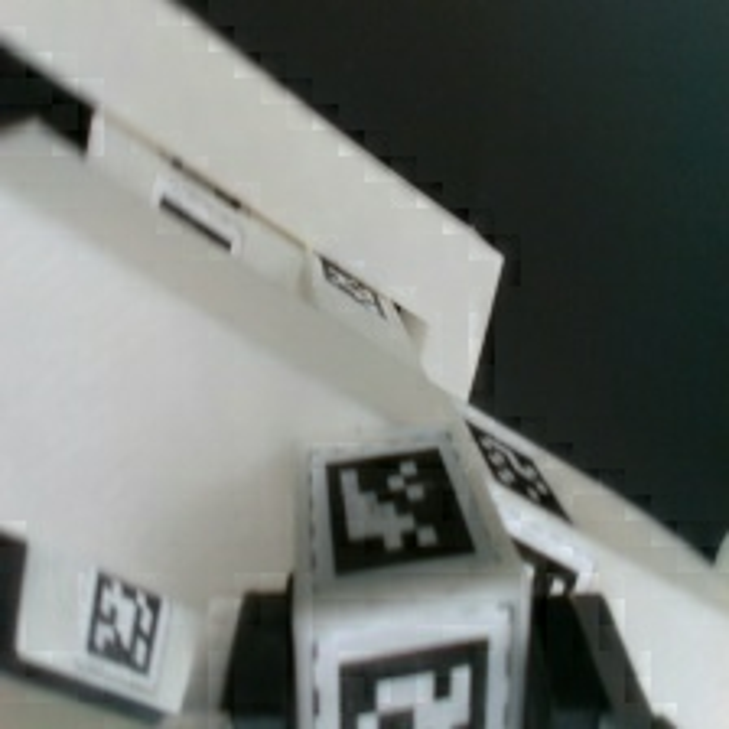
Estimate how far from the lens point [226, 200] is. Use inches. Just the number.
6.2
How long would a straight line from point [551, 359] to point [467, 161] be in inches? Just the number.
2.4
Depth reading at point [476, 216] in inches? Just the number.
7.8
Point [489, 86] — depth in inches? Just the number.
7.6
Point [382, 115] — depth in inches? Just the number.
7.3
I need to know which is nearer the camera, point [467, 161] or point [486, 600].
point [486, 600]
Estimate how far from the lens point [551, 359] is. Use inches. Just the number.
8.5
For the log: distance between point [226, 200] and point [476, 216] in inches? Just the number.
3.8
